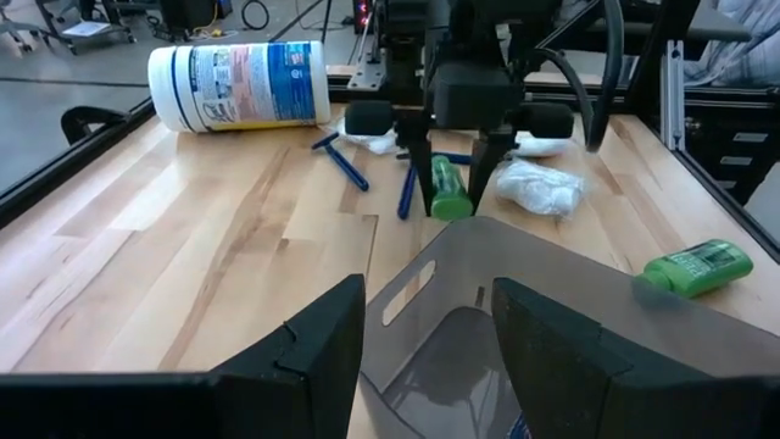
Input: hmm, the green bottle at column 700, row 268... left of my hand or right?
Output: right
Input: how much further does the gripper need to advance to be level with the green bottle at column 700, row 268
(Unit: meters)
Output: 0.180 meters
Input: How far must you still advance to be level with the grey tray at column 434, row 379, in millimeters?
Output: 113 millimeters
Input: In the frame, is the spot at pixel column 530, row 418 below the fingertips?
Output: yes
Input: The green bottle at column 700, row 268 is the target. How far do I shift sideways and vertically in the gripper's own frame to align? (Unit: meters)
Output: right by 0.230 meters / down by 0.083 meters
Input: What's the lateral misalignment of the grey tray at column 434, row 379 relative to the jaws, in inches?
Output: right by 0.7 inches
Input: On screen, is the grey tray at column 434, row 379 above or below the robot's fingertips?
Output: below
